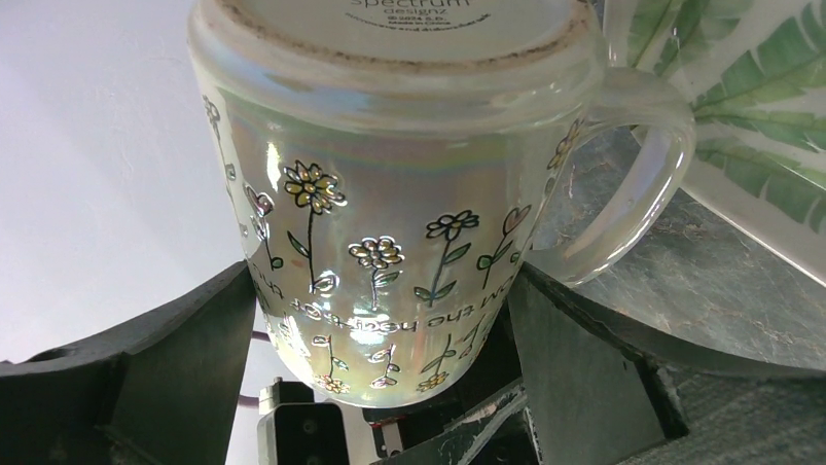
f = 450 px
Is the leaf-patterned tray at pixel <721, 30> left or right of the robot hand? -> right
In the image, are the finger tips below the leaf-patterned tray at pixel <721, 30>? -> yes
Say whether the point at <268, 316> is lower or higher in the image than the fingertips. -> lower
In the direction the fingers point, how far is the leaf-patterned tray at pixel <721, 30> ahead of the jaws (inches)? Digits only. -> 1.0
